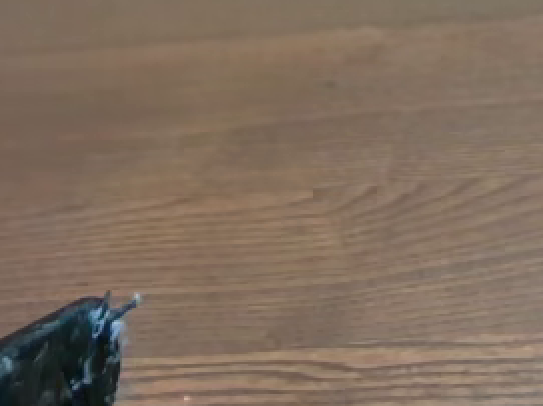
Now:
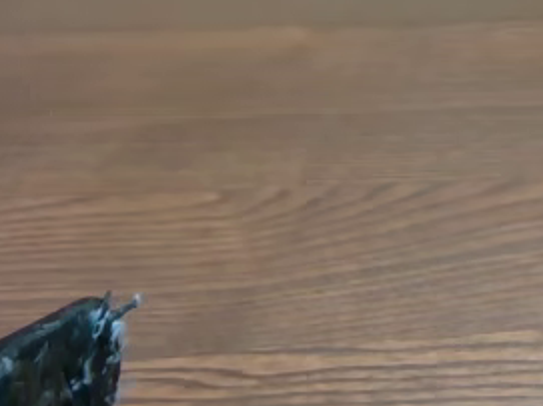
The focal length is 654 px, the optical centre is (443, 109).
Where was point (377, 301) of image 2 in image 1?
[471, 294]
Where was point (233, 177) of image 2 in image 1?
[324, 175]
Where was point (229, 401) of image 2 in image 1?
[331, 393]
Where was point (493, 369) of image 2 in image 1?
out of view
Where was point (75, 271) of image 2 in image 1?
[182, 268]
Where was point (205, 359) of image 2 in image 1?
[306, 352]
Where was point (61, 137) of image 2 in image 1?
[162, 141]
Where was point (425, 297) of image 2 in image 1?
[519, 290]
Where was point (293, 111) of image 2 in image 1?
[378, 108]
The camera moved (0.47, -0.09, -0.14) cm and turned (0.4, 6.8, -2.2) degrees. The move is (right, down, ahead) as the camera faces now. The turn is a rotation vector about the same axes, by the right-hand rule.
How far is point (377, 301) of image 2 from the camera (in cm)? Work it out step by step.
Same point in image 1: (471, 294)
Lens distortion: small
Corrected for the turn = (471, 294) rotated by (-0.4, -6.8, 2.2) degrees = (386, 299)
Shift in x = 386 - 377 = 9 px, too small to triangulate
Depth by eye ≈ 32.3 cm
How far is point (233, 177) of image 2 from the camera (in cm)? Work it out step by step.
Same point in image 1: (324, 175)
Lens distortion: small
Corrected for the turn = (324, 175) rotated by (-0.4, -6.8, 2.2) degrees = (239, 175)
Shift in x = 239 - 233 = 6 px, too small to triangulate
Depth by eye ≈ 40.9 cm
